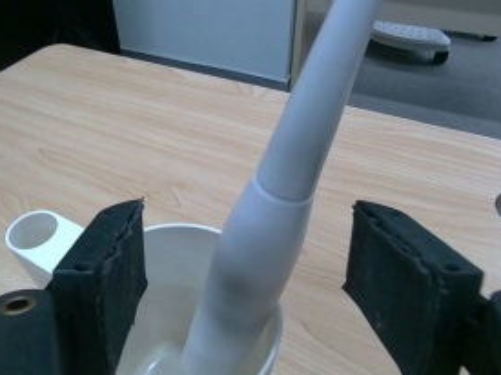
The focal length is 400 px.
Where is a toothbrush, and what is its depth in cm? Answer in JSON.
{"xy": [265, 230], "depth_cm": 9.7}
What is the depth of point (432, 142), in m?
0.333
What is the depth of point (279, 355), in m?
0.215
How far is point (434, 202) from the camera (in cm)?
28.8
